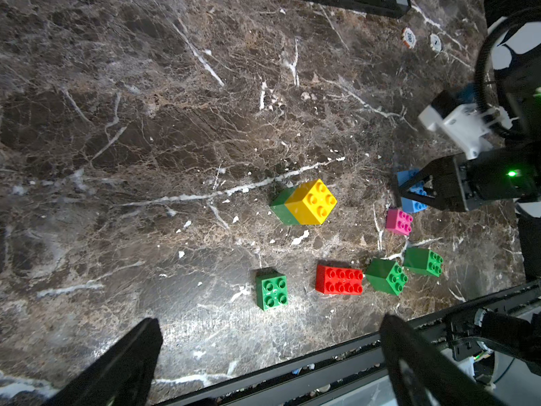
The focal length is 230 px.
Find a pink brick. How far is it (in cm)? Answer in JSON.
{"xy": [398, 220], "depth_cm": 36.0}
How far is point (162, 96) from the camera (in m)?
0.25
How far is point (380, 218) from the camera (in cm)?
36.8
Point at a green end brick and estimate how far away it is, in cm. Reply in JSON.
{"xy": [386, 276], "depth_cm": 31.0}
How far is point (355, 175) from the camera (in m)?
0.35
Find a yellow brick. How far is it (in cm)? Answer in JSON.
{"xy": [310, 203], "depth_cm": 22.1}
